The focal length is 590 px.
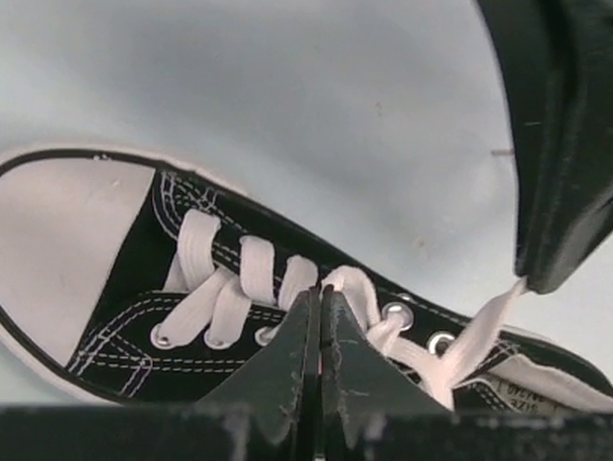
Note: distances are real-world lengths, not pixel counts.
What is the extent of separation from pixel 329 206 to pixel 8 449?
8.43 inches

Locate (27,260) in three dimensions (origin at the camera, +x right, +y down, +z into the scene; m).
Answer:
(-0.086, 0.009, 0.185)

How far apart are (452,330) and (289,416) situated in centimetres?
11.7

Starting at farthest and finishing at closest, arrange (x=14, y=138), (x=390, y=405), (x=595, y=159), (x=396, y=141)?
(x=396, y=141)
(x=14, y=138)
(x=595, y=159)
(x=390, y=405)

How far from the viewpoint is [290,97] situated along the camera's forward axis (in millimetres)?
247

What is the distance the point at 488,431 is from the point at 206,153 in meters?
0.216

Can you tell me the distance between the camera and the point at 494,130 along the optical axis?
260mm

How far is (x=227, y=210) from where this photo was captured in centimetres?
20.1

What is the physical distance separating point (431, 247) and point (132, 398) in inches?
5.21

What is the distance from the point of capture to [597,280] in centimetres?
26.0

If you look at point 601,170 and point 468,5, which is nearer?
point 601,170

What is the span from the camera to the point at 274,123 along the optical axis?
245 millimetres

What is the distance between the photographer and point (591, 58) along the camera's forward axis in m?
0.100

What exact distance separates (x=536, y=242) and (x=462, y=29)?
0.463 ft

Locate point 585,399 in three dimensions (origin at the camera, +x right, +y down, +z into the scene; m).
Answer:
(0.093, 0.056, 0.192)

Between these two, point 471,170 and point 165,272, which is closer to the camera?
point 165,272

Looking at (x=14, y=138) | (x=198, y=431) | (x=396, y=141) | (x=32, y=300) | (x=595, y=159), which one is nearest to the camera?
(x=198, y=431)

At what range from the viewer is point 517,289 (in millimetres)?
174

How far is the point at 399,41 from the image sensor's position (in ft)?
0.845

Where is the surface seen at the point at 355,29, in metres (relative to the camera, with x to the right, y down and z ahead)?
(0.021, -0.087, 0.255)

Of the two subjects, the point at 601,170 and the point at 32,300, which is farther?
the point at 32,300

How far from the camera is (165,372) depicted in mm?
194
